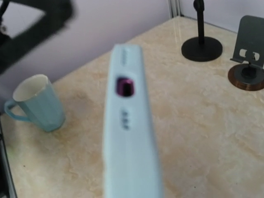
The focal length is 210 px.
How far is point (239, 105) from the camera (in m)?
0.39
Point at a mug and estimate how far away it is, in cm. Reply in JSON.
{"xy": [34, 103], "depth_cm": 38.7}
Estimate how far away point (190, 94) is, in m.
0.45
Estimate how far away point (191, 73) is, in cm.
49.6
